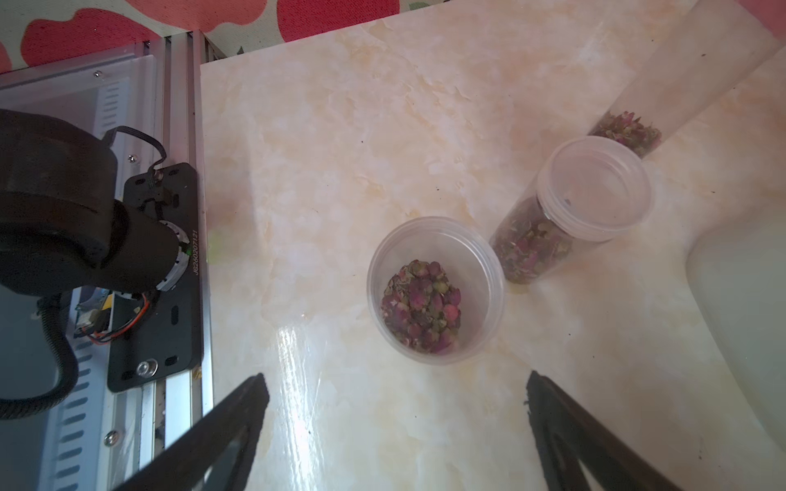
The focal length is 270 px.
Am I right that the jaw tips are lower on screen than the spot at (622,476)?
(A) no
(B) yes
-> A
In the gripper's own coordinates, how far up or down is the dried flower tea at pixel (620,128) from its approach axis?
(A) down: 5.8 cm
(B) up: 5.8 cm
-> B
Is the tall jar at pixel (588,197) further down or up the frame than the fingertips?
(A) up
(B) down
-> A
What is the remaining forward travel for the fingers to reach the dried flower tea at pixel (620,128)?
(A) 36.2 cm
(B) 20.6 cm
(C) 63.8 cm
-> B
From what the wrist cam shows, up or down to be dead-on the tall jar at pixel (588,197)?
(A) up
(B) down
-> A
